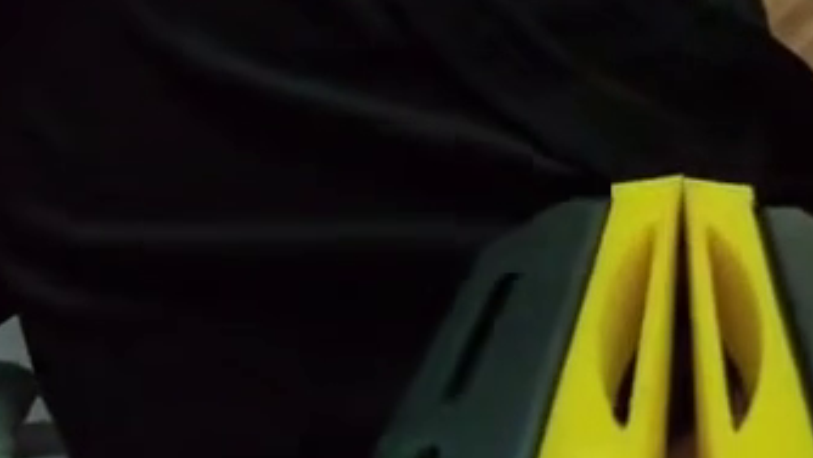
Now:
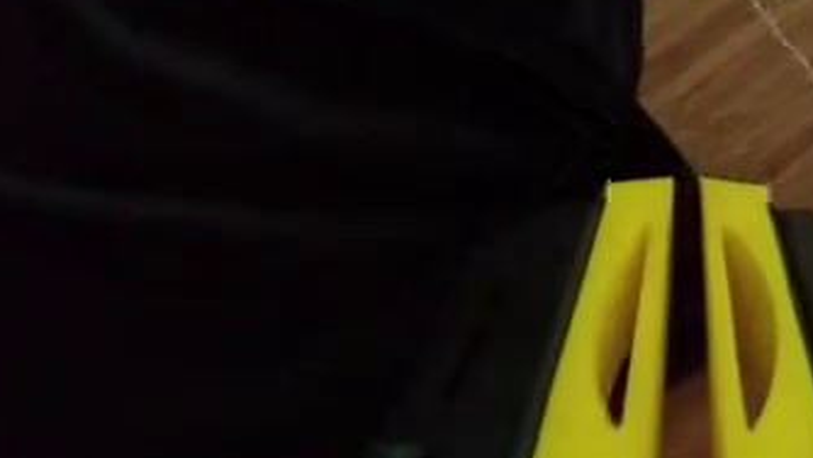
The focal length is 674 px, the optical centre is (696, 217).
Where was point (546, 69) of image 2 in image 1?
[690, 40]
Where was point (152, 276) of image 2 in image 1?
[311, 289]
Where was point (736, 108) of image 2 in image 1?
out of view
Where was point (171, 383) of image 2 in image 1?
[332, 395]
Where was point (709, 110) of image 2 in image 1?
out of view
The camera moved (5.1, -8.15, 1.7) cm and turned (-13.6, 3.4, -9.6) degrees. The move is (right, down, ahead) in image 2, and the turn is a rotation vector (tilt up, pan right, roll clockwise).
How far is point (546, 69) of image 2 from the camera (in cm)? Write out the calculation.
In image 1: (690, 40)
Lens distortion: small
Corrected for the turn = (690, 40) rotated by (13.6, -3.4, 9.6) degrees = (694, -148)
Parallax in y = -148 − 69 = -217 px
Pixels from centre = -148 − 217 = -365 px
Depth = (focal length × move down − pixels from centre × move ahead) ÷ parallax = (674 × (-8.15) − (-365) × 1.7) ÷ (-217) = (-5493.1 − (-620.5)) ÷ (-217) = -4872.6 ÷ (-217) = 22.5 cm
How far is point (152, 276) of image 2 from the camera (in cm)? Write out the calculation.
In image 1: (311, 289)
Lens distortion: too large to triangulate
Estimated depth ≈ 22.4 cm
